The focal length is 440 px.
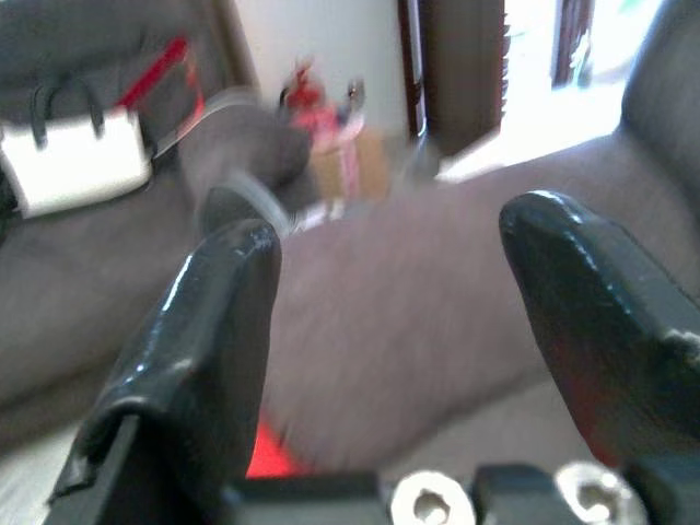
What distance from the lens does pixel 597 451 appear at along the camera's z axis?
72 mm

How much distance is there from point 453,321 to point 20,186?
1090 millimetres

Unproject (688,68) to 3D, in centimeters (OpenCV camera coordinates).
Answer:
(42.3, -23.1, 53.7)

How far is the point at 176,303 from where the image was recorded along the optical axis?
0.205ft

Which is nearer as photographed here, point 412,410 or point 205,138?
point 412,410

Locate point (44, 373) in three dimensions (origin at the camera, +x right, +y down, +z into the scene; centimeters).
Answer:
(-61.9, 24.1, 90.5)

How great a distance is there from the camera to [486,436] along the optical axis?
0.420 m

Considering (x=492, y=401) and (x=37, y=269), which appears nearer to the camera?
(x=492, y=401)

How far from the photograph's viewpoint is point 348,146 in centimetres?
120.9

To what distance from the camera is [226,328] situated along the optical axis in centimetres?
6.2

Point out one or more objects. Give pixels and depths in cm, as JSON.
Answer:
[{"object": "red pillow", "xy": [267, 450], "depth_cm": 42.3}]

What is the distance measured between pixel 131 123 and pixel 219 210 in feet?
1.795

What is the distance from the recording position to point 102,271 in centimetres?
88.6

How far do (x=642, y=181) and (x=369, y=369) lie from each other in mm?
438

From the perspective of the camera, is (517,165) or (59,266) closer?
(517,165)

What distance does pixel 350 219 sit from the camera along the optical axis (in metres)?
0.537

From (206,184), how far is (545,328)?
0.896m

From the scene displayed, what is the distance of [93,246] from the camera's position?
2.986ft
